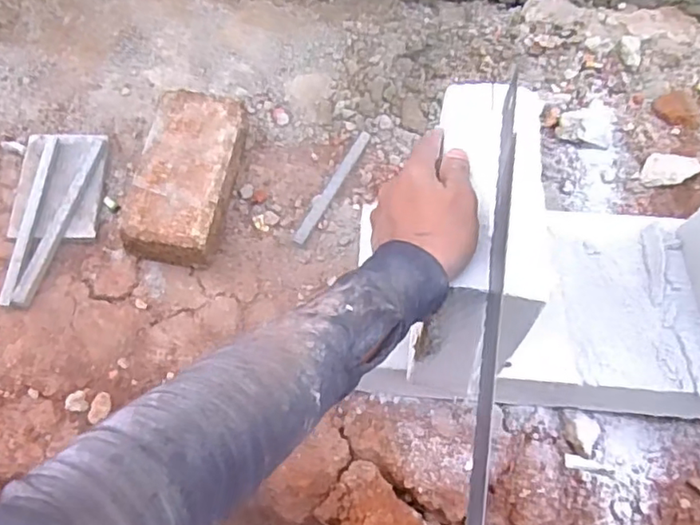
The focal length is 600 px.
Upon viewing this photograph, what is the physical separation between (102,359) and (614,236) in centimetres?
57.5

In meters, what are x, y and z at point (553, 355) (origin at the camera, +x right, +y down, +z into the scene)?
(0.201, 0.092, 0.603)

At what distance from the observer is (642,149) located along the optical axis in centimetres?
80.7

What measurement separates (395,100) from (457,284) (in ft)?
1.54

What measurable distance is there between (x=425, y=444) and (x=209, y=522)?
37.4cm

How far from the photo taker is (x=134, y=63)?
826 millimetres

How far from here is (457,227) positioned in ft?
1.30

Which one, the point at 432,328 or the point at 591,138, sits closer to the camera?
the point at 432,328

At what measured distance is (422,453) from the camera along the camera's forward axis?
616mm

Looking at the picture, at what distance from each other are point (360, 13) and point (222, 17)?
0.20m

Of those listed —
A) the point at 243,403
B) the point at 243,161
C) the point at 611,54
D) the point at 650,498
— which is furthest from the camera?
the point at 611,54

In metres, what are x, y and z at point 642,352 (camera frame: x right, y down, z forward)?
(0.284, 0.088, 0.597)

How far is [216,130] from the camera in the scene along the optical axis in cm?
71.3

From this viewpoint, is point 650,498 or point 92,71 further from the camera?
point 92,71

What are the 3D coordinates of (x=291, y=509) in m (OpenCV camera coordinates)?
(-0.062, 0.261, 0.625)

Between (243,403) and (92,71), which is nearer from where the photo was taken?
(243,403)

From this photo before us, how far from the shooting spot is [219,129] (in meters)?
0.71

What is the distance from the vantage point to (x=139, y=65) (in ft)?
2.71

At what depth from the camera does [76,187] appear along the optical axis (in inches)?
28.05

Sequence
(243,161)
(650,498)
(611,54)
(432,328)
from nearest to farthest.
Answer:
(432,328) < (650,498) < (243,161) < (611,54)

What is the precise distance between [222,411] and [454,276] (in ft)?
0.60

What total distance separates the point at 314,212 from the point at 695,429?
1.611 ft

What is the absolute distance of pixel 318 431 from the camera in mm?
632
